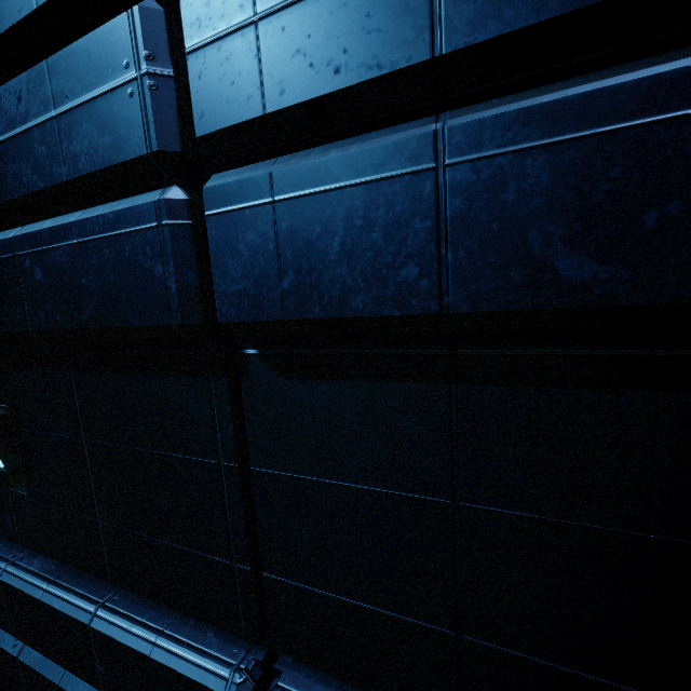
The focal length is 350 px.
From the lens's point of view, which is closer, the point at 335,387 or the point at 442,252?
the point at 442,252

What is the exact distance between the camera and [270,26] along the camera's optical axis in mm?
1468

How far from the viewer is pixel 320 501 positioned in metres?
2.02

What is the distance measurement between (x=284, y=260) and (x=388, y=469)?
1.18m

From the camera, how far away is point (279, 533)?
7.18 ft

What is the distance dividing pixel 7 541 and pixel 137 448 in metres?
3.04

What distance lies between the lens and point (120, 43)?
71.1 inches

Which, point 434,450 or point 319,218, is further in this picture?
point 434,450

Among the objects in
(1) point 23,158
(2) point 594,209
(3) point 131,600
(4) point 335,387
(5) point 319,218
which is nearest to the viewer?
(2) point 594,209

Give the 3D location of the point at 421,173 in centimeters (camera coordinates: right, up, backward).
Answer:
(29, 66, -132)

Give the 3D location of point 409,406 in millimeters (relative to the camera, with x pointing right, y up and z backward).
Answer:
(318, -302, -1712)

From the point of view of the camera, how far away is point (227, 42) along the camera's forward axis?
5.12 feet

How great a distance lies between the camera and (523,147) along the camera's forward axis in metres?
1.18

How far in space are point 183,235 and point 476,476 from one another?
1.97m

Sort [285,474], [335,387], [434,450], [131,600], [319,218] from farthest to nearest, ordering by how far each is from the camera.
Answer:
[131,600]
[285,474]
[335,387]
[434,450]
[319,218]

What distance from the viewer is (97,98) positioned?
1931mm

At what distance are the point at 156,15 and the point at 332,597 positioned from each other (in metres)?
3.34

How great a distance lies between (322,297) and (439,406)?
0.76 meters

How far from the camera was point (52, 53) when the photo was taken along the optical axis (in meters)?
2.25

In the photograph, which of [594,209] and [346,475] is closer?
[594,209]

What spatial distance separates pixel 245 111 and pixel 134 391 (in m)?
2.02

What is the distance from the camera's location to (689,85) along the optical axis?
1.00 m

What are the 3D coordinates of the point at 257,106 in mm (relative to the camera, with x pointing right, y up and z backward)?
(-395, 1073, -1550)
